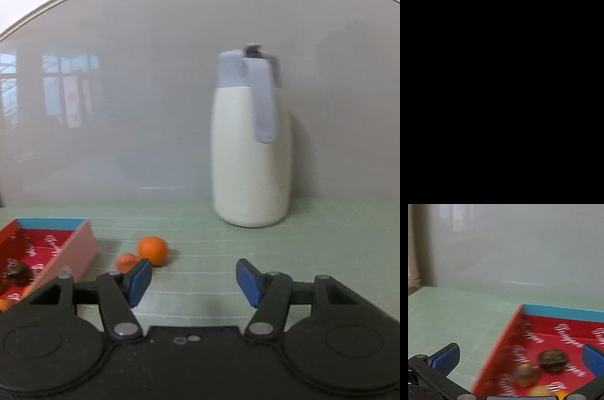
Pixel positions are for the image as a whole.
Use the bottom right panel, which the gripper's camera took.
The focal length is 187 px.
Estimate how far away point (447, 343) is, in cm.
30.0
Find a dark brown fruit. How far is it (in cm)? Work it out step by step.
Location: (553, 361)
Opposite edges: (538, 364), (568, 358)
Size in the image = √((568 − 538)² + (364 − 358)²) = 31 px
True size ≈ 4.0 cm
Depth = focal length × true size ÷ size in the image = 187 × 4.0 ÷ 31 = 24.1 cm
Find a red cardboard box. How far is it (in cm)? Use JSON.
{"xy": [514, 327], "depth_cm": 27.7}
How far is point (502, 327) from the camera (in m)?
0.36
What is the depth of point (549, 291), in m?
0.52
